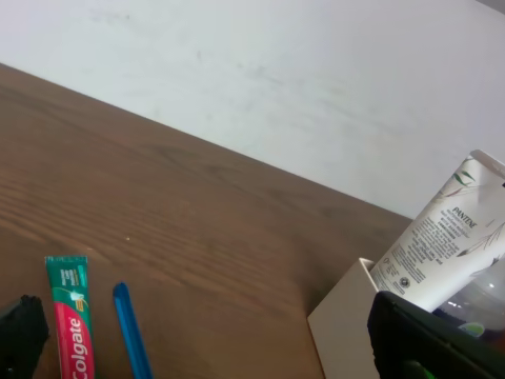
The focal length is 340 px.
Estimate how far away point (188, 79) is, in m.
0.559
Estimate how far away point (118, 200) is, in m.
0.389
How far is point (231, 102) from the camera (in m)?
0.576
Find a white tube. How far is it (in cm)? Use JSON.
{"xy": [473, 224], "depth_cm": 23.0}
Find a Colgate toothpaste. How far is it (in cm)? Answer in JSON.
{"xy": [66, 267], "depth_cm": 27.2}
